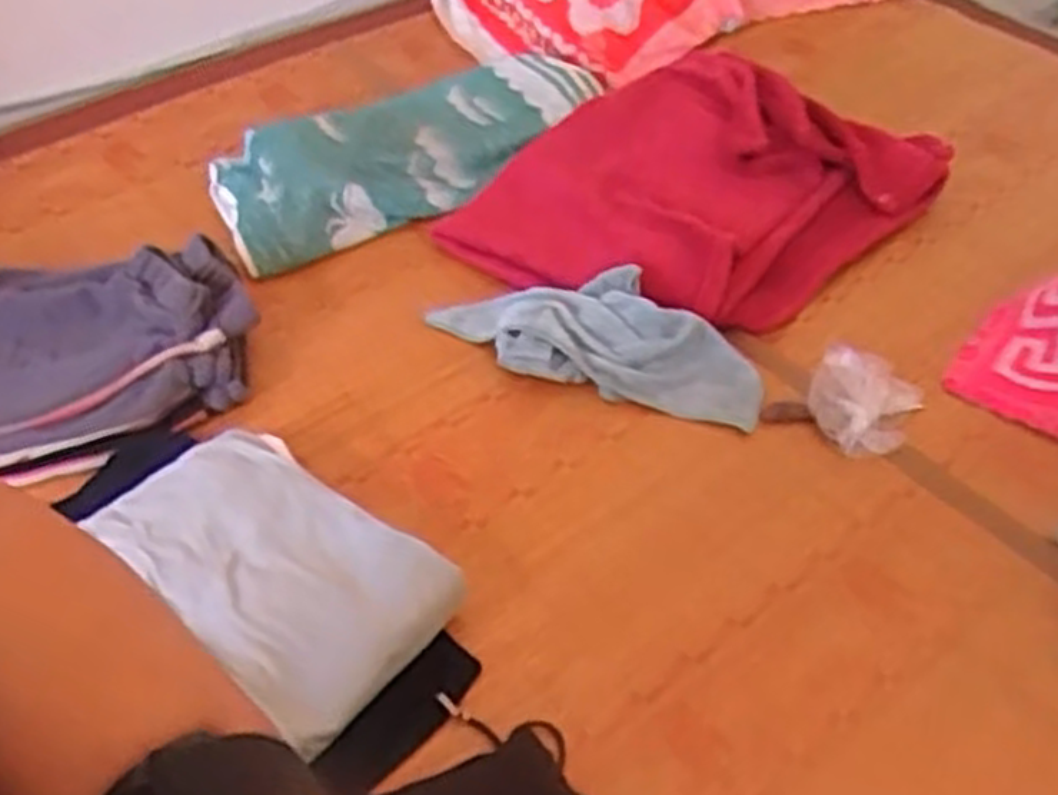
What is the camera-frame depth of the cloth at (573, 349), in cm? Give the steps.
Edge pixels: (425, 315), (761, 410)
Actual span across the view ~ 31.7 cm
Apparent span = sqrt((761 - 425)**2 + (410 - 315)**2) = 349 px
Focal length ~ 1110 px
Depth = focal length * actual span / apparent span = 1110 * 31.7 / 349 = 100.8 cm
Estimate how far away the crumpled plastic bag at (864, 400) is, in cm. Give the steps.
Edge pixels: (809, 385), (904, 439)
Actual span across the view ~ 9.5 cm
Apparent span = sqrt((904 - 809)**2 + (439 - 385)**2) = 109 px
Depth = focal length * actual span / apparent span = 1110 * 9.5 / 109 = 96.7 cm
